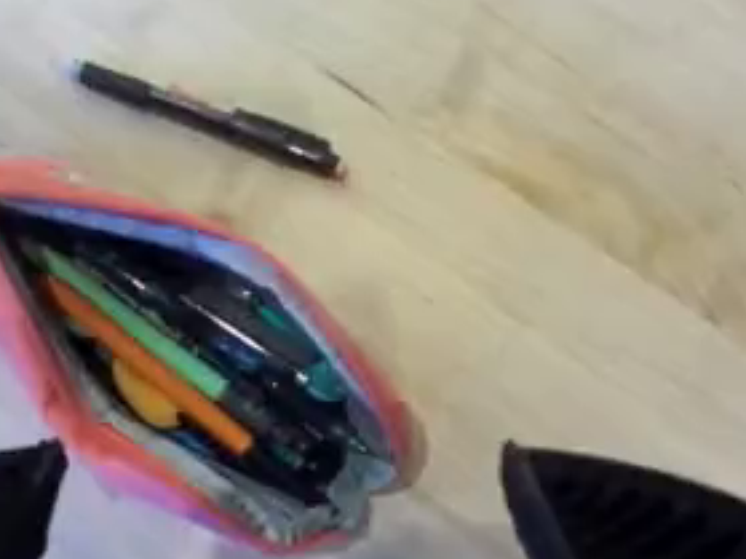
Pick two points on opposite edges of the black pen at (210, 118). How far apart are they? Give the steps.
Actual size ~ 13.2 cm
Opposite edges: (72, 72), (341, 162)
Size in pixels = sqrt((341 - 72)**2 + (162 - 72)**2) = 284 px
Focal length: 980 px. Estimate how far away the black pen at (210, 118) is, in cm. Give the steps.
Distance from the camera = focal length * actual size / size in pixels = 980 * 13.2 / 284 = 45.5 cm
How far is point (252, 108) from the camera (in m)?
0.449
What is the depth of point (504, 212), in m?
0.432
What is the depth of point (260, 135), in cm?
44.0
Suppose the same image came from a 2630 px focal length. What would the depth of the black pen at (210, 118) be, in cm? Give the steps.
Distance from the camera = focal length * actual size / size in pixels = 2630 * 13.2 / 284 = 122.2 cm
